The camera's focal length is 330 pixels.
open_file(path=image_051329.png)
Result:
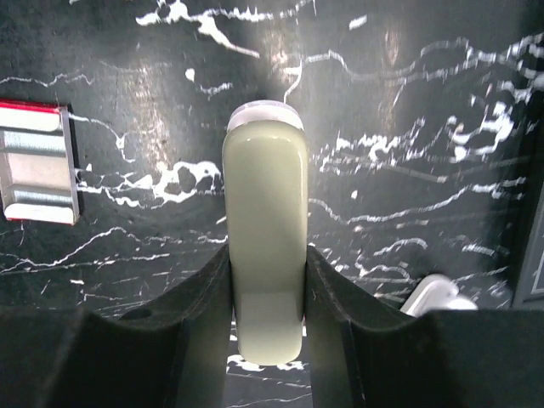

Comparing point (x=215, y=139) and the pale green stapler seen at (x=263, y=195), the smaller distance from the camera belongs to the pale green stapler seen at (x=263, y=195).
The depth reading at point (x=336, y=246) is 24.1 centimeters.
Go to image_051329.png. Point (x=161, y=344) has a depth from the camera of 4.5 centimeters.
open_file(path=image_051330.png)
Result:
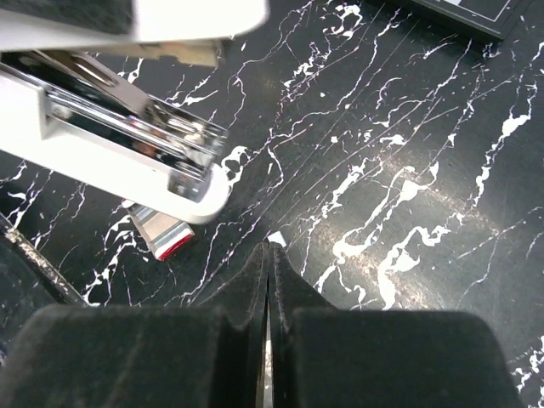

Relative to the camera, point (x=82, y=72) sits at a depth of 9.9 centimeters.
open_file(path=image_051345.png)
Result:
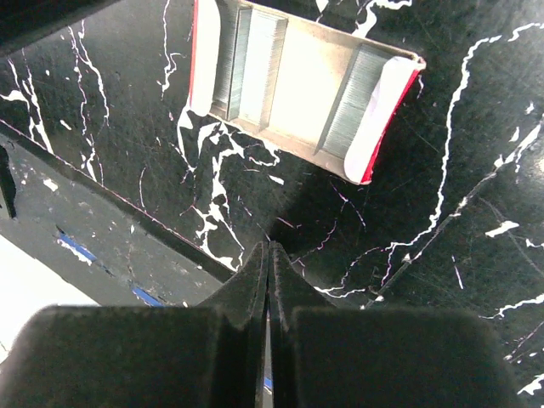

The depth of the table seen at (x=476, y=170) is 9.8 centimeters.
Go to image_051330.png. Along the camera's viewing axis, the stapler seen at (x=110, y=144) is 10.3 centimeters out.
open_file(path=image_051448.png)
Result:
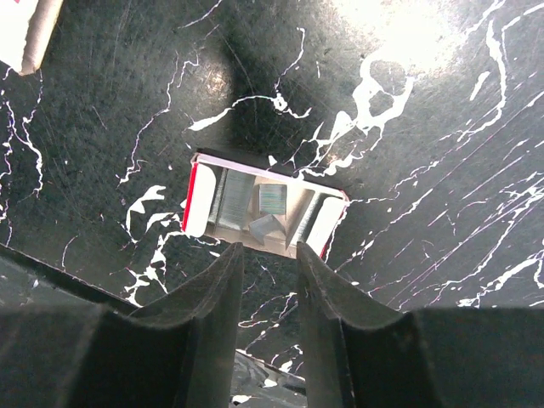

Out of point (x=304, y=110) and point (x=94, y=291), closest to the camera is point (x=304, y=110).
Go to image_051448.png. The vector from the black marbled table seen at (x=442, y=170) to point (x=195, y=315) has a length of 12.7 centimeters.
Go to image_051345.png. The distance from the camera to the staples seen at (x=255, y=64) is 10.8 centimeters.
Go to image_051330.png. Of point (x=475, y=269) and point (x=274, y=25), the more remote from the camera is point (x=274, y=25).
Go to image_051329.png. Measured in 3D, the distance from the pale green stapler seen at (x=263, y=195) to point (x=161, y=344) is 6.8 centimeters.
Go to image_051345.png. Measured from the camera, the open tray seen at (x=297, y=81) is 10.5 centimeters away.
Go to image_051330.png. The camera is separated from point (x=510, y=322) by 25.1 centimeters.
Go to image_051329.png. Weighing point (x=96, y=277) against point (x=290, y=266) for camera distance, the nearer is point (x=290, y=266).
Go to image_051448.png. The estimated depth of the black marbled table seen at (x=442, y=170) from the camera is 14.9 centimeters.
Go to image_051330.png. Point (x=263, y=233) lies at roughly 29.5 centimeters from the camera.
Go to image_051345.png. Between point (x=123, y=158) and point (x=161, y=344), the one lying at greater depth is point (x=123, y=158).
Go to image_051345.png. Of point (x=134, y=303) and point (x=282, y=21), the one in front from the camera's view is point (x=282, y=21).
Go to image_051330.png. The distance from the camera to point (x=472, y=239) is 27.0 centimeters.
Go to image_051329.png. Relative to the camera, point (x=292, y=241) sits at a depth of 11.6 centimeters.
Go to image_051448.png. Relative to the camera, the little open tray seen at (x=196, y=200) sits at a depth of 14.6 centimeters.
